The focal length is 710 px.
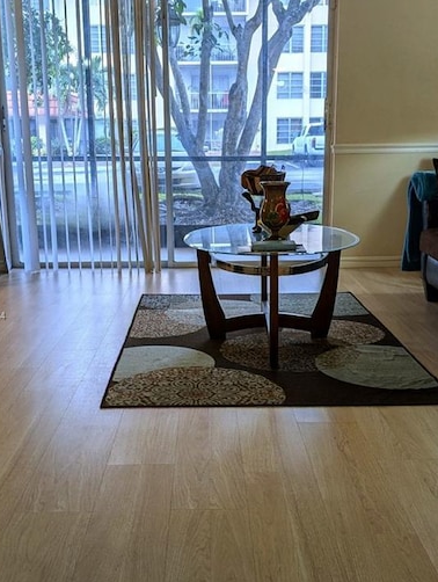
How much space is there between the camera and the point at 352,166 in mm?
5435

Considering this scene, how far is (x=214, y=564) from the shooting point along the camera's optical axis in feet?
5.84

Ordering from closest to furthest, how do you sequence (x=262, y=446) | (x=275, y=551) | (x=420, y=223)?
(x=275, y=551), (x=262, y=446), (x=420, y=223)

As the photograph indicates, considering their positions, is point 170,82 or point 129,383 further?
point 170,82

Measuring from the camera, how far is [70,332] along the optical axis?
3.88 metres

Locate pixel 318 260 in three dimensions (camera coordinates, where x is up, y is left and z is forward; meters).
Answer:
(0.14, -0.47, 3.37)

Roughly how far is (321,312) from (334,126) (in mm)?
2287

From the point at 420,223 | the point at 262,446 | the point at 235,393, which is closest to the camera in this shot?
the point at 262,446

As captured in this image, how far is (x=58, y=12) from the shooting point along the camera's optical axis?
16.9ft

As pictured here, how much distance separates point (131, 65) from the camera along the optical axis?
523 centimetres

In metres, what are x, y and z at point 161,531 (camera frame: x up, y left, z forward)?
(-0.66, 0.16, 1.93)

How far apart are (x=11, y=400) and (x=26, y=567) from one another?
1217mm

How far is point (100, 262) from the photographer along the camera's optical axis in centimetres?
552

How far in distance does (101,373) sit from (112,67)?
9.29ft

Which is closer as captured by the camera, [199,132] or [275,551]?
[275,551]

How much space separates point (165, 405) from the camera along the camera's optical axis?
2.82 meters

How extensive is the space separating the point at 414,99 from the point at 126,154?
2.19 m

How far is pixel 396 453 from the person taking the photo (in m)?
2.38

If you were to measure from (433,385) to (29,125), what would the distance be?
12.0 ft

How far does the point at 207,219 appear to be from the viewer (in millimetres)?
5619

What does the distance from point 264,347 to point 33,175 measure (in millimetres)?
2726

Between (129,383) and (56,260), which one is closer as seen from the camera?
(129,383)

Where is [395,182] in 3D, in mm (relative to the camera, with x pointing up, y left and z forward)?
(832, -1361, 5466)
